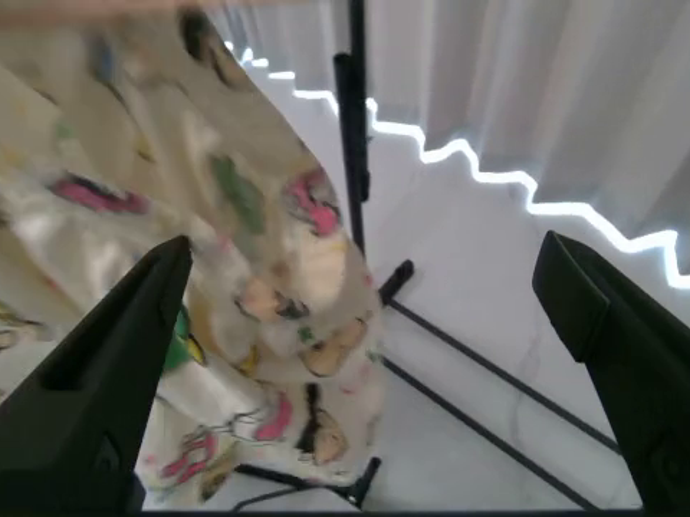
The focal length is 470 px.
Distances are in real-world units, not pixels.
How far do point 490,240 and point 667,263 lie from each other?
1.421ft

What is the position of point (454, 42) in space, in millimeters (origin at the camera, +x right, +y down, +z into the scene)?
(273, -540, 1174)

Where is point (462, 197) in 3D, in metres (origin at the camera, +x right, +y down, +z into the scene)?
(0.342, -0.181, 1.394)

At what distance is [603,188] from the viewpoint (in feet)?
3.965

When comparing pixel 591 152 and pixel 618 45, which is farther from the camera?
pixel 591 152

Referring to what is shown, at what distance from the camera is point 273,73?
1730 mm

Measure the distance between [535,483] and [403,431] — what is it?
0.292 metres

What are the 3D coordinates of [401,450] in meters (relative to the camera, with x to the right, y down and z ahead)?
(0.127, 0.433, 1.061)

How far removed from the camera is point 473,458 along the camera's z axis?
103.5cm

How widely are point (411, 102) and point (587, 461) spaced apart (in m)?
1.056

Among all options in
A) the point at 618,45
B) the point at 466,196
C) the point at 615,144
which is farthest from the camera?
the point at 466,196

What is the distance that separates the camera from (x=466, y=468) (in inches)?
40.41

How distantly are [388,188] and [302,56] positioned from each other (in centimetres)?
55.5

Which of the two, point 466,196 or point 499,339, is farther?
point 466,196

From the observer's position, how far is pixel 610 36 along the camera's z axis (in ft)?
3.030

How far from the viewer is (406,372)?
3.771ft

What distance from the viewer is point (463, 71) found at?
124.6 centimetres

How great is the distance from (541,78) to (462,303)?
0.578 m

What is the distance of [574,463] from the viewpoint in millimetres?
1009

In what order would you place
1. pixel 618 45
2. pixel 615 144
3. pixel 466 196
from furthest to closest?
pixel 466 196 → pixel 615 144 → pixel 618 45

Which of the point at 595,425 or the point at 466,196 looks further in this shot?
the point at 466,196

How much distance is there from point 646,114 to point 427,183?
590mm

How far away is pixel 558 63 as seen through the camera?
1.061 meters
